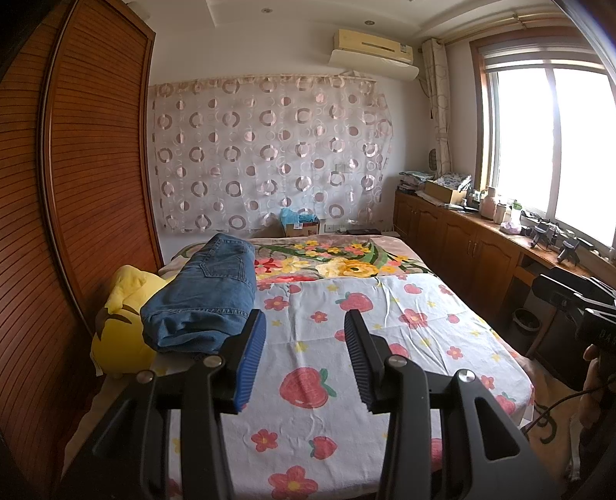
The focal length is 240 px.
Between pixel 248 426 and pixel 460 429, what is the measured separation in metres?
0.303

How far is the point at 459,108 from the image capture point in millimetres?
1600

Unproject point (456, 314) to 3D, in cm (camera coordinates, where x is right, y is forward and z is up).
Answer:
(34.4, 45.9, -14.7)

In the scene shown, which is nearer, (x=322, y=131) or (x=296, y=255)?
(x=296, y=255)

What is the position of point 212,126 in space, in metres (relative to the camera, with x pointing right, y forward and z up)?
(-0.835, 1.763, 1.095)

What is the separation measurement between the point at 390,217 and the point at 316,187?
0.865 metres

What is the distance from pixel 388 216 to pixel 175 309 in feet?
7.763

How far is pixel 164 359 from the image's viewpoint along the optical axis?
33.7cm

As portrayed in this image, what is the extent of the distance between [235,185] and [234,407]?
215.4cm

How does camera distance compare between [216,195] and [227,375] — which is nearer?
[227,375]

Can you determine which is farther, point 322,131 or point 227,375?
point 322,131

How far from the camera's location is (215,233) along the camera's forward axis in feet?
7.064

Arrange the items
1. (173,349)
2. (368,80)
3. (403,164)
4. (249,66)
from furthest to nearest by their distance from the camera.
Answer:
(403,164) > (368,80) > (249,66) > (173,349)

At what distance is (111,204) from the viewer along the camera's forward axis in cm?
72.7

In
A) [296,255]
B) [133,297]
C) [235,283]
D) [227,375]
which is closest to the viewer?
[227,375]

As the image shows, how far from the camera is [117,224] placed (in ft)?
2.542

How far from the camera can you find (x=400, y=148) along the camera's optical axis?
7.067 feet

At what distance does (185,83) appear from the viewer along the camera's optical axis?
153.9 cm

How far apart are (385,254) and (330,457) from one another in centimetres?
131.2

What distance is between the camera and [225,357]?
3.06 inches

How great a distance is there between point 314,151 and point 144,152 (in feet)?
4.781

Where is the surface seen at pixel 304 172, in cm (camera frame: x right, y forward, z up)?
(-2.9, 210.5, 71.4)

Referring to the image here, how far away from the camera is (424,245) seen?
1.956 m
